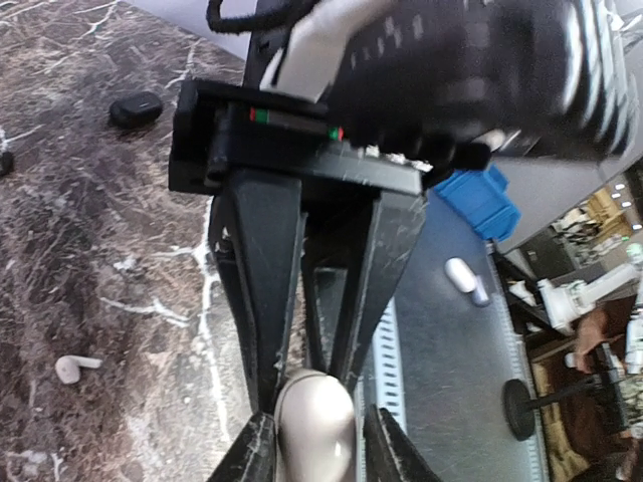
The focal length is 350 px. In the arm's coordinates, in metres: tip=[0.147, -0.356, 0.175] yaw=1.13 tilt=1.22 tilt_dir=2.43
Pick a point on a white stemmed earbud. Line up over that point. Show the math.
White stemmed earbud: pixel (67, 366)
Going straight down, the gripper lands at: (321, 425)
Offset right in the image ~ -0.085 m
Offset up in the image ~ 0.033 m
Image right, in the arm's axes = (cos(yaw), sin(yaw)) = (cos(1.13), sin(1.13)) = (0.427, 0.904)
Image up, in the arm's axes = (-sin(yaw), cos(yaw)) = (-0.904, 0.427)
Move = offset right * image right + offset up * image up = -0.085 * (0.427, 0.904) + 0.033 * (-0.904, 0.427) = (-0.066, -0.063) m
Target = tip + move = (0.147, -0.356) + (-0.066, -0.063) = (0.081, -0.419) m
Distance to move = sqrt((-0.066)**2 + (-0.063)**2) = 0.091 m
Lined up before moving (within 0.02 m)? 0.091 >= 0.02, so no
